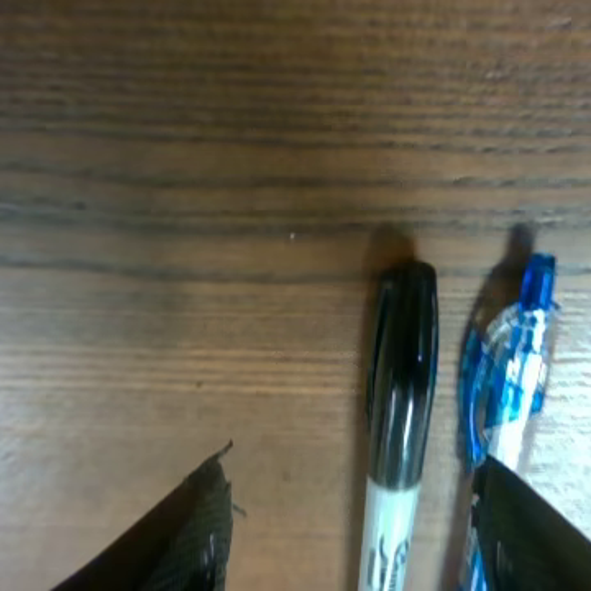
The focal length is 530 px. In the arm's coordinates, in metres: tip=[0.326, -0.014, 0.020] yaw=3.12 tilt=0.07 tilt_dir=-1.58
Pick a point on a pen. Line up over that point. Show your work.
Pen: at (403, 370)
Spot straight below the gripper: (356, 397)
Error right in the picture ≈ 0.010 m
Error up in the picture ≈ 0.013 m
Picture right, in the arm's axes = (cos(yaw), sin(yaw)) = (cos(3.12), sin(3.12)) = (-1.000, 0.022)
Picture up, in the arm's axes = (-sin(yaw), cos(yaw)) = (-0.022, -1.000)
Move = error right · picture right + error up · picture up = 0.010 · (-1.000, 0.022) + 0.013 · (-0.022, -1.000) = (-0.010, -0.013) m
Goal = tip + move = (0.326, -0.014) + (-0.010, -0.013) = (0.316, -0.027) m
Distance to move = √((-0.010)² + (-0.013)²) = 0.016 m
Lined up before moving (within 0.02 m)? 0.016 < 0.02, so yes
